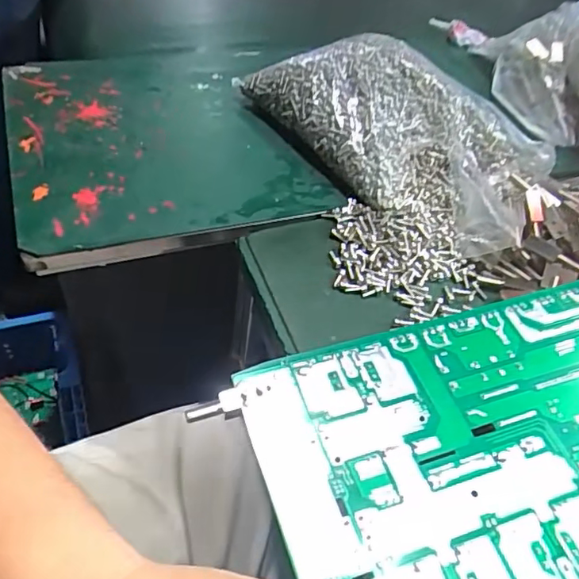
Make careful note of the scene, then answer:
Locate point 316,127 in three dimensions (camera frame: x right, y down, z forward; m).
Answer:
(0.026, -0.153, 0.530)

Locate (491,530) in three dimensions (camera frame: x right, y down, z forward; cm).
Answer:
(11.0, 13.1, 30.5)

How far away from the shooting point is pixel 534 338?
386 millimetres

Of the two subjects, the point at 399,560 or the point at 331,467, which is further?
the point at 331,467

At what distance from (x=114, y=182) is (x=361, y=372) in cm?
29.3

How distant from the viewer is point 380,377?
0.362 m

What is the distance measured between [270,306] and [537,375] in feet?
0.659

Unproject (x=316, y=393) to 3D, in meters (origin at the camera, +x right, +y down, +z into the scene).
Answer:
(0.017, 0.065, 0.351)

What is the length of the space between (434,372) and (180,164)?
315 mm

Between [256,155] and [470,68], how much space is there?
0.313 meters

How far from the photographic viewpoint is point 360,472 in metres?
0.321

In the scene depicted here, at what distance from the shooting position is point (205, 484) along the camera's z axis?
49.5 centimetres

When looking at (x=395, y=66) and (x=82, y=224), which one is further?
(x=395, y=66)

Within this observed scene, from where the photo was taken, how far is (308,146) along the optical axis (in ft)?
1.775

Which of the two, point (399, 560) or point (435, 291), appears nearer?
point (399, 560)

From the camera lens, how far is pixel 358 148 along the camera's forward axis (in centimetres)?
51.0

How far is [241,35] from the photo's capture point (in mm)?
730

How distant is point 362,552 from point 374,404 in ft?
0.288

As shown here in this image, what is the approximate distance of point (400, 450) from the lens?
0.330 meters

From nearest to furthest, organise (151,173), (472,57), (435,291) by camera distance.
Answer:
1. (435,291)
2. (151,173)
3. (472,57)

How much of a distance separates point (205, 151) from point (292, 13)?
0.439 metres

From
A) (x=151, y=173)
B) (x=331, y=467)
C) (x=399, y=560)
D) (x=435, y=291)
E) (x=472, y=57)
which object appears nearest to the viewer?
(x=399, y=560)

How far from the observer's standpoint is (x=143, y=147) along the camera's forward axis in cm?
54.2
